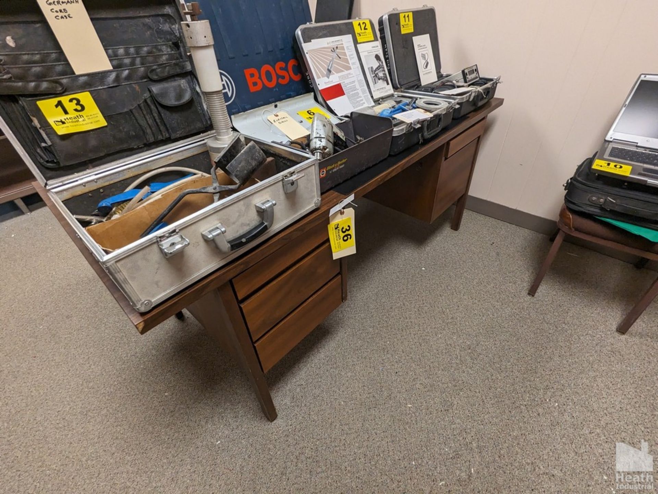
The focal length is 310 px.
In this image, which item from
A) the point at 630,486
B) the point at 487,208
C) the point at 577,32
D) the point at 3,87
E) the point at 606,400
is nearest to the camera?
the point at 3,87

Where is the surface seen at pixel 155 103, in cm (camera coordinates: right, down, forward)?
(-44, -37, 80)

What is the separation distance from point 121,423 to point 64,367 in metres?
0.41

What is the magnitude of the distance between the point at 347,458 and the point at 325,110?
1.17 meters

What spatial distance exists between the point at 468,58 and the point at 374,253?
1.10 m

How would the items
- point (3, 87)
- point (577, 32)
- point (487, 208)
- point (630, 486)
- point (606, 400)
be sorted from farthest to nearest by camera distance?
1. point (487, 208)
2. point (577, 32)
3. point (606, 400)
4. point (630, 486)
5. point (3, 87)

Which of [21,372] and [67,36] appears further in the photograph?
[21,372]

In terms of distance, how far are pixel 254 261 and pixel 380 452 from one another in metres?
0.77

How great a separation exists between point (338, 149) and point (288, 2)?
0.61 metres

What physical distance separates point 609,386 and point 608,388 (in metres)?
0.01

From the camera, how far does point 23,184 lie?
7.09 ft

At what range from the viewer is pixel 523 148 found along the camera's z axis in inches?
65.4

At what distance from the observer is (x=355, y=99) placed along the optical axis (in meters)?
1.21

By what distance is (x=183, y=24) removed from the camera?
703 millimetres

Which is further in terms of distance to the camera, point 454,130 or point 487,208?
point 487,208

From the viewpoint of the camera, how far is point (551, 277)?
1.56 meters

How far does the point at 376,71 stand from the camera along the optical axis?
1293 millimetres

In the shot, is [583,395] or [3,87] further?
[583,395]

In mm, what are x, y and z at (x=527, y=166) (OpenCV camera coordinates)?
(1066, -431, 1689)

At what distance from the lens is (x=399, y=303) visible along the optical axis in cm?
147

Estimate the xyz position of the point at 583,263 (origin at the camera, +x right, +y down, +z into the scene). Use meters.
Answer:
(1.32, 0.09, 1.63)

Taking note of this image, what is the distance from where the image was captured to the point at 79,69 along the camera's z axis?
69cm

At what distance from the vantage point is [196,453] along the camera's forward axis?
102 centimetres
